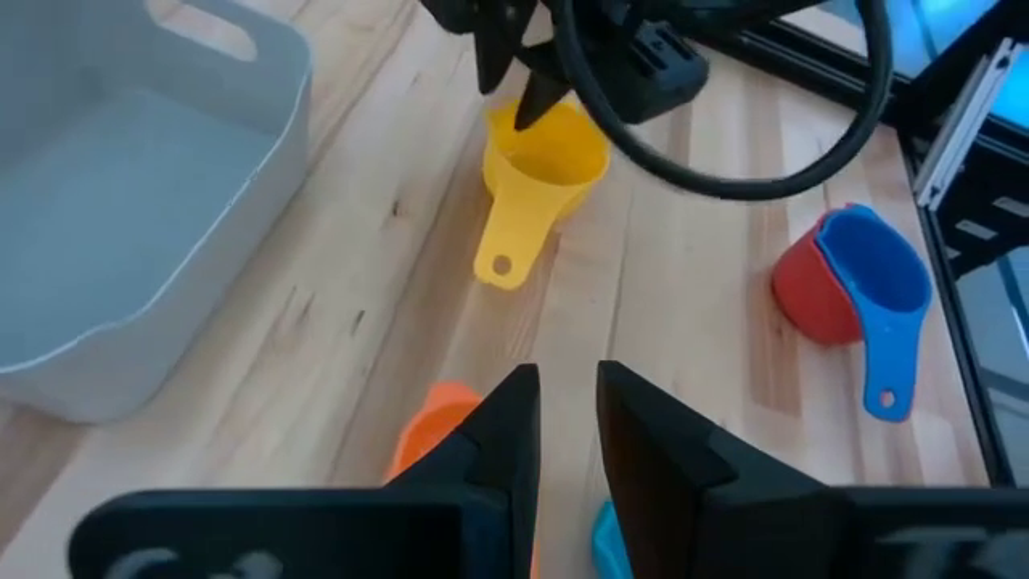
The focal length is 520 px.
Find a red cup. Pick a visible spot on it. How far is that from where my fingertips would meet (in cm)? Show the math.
Where the fingertips would meet: pixel (567, 386), depth ≈ 11.0 cm
Red cup: pixel (812, 298), depth ≈ 33.5 cm
Ahead = object depth - fingertip depth = 33.5 - 11.0 = 22.5 cm
Right of the fingertips ≈ 18.0 cm
Down from the fingertips ≈ -1.7 cm
Total distance = sqrt(ahead^2 + right^2 + down^2) = sqrt(22.5^2 + 18.0^2 + (-1.7)^2) = 28.9 cm
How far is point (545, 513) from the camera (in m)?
0.250
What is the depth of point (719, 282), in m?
0.356
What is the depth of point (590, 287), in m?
0.325
